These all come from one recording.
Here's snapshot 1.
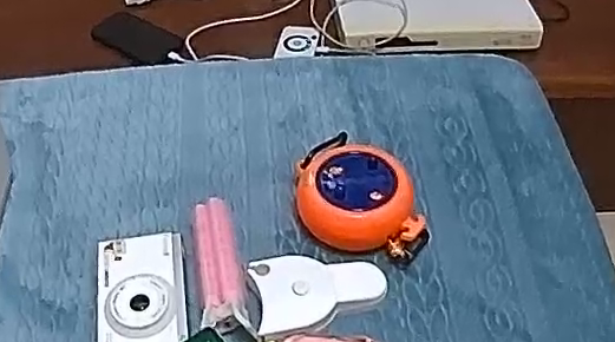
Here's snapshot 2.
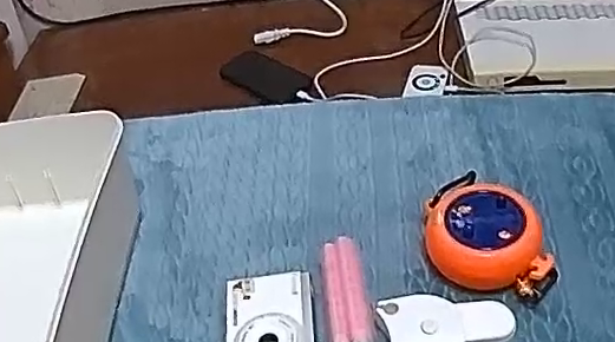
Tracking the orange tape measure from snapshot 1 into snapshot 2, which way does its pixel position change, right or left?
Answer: Right.
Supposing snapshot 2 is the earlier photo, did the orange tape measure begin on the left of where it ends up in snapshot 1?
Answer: No.
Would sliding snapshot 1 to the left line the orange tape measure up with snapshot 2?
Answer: No.
